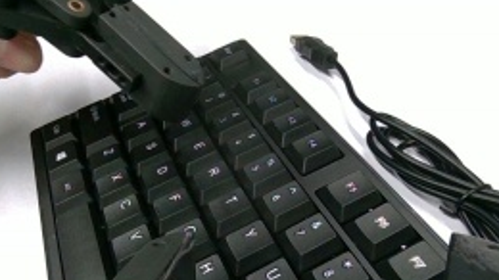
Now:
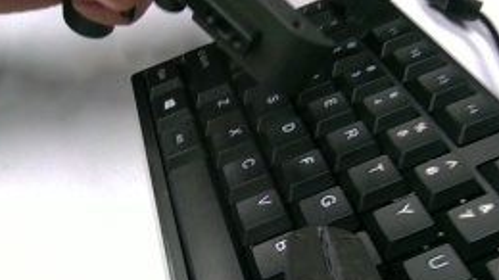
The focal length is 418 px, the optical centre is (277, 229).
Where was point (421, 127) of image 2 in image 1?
[271, 161]
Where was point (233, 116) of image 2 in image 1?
[115, 163]
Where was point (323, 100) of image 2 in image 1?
[193, 144]
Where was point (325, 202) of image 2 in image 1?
[187, 232]
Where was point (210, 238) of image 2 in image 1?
[86, 273]
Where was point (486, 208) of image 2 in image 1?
[316, 224]
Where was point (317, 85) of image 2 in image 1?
[190, 131]
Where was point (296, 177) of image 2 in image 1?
[165, 212]
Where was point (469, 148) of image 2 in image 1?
[310, 176]
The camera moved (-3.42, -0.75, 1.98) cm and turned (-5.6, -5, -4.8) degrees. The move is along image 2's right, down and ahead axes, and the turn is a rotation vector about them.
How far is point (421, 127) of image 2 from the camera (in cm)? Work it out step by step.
Same point in image 1: (271, 161)
Lens distortion: small
With the camera's turn undone = (271, 161) rotated by (5.6, 5, 4.8) degrees = (315, 119)
Parallax in x = 315 − 421 = -106 px
Pixels from centre = 315 − 277 = 38 px
Depth = (focal length × move right − pixels from centre × move ahead) ÷ parallax = (418 × (-3.42) − 38 × 1.98) ÷ (-106) = (-1429.56 − 75.24) ÷ (-106) = -1504.8 ÷ (-106) = 14.2 cm
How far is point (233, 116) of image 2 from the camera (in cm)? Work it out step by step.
Same point in image 1: (115, 163)
Lens distortion: small
With the camera's turn undone = (115, 163) rotated by (5.6, 5, 4.8) degrees = (160, 111)
Parallax in x = 160 − 233 = -73 px
Pixels from centre = 160 − 277 = -117 px
Depth = (focal length × move right − pixels from centre × move ahead) ÷ parallax = (418 × (-3.42) − (-117) × 1.98) ÷ (-73) = (-1429.56 − (-231.66)) ÷ (-73) = -1197.9 ÷ (-73) = 16.4 cm
